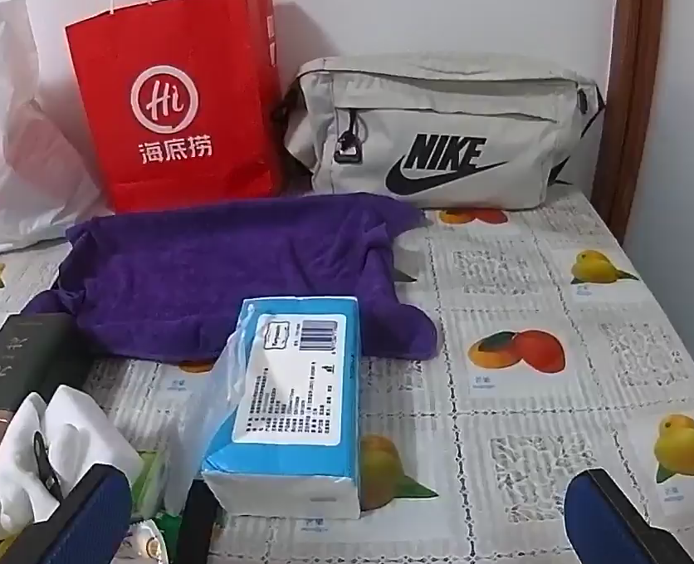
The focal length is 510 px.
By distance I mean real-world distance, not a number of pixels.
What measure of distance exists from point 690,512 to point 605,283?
269 millimetres

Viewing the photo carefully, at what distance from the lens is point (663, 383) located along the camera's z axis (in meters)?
0.37

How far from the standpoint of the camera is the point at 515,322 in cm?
44.3

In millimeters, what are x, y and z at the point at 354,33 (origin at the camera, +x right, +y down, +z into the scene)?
(9, -335, 631)

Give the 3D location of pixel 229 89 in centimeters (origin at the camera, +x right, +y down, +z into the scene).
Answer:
(-13.3, -22.2, 54.7)

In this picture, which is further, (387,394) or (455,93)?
(455,93)

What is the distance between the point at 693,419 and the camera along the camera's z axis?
337 millimetres

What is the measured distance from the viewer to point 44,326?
0.37 m

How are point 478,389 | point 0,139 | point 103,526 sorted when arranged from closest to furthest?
point 103,526 → point 478,389 → point 0,139

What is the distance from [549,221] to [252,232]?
35.6 cm

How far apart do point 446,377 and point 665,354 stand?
0.21 metres

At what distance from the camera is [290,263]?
0.52 m

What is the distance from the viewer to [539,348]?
0.41 m

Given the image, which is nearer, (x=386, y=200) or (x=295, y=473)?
(x=295, y=473)

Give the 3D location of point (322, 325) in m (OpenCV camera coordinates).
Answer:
(-0.017, 0.031, 0.364)

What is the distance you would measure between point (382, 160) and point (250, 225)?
0.17 m

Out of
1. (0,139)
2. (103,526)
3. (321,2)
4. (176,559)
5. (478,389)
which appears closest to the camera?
(103,526)

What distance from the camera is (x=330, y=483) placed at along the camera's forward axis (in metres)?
0.27

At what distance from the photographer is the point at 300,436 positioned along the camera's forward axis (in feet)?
0.94

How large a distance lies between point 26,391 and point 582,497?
36.8 centimetres

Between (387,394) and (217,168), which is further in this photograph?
(217,168)

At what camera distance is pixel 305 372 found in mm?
327

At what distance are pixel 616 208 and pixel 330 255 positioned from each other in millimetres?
492
